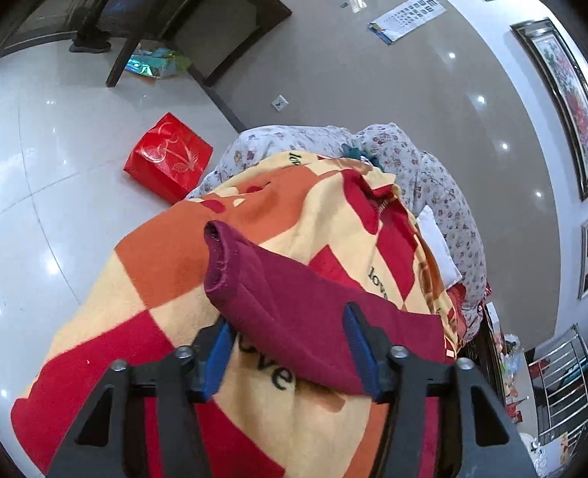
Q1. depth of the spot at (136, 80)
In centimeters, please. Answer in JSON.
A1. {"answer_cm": 78.8}

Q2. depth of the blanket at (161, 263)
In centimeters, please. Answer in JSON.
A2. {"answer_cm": 13.4}

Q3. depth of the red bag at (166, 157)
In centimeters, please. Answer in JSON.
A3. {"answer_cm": 68.8}

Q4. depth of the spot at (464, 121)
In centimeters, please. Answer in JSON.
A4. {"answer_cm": 90.6}

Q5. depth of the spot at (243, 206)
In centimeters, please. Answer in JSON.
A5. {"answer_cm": 22.0}

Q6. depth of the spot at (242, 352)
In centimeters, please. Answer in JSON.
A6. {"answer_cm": 11.9}

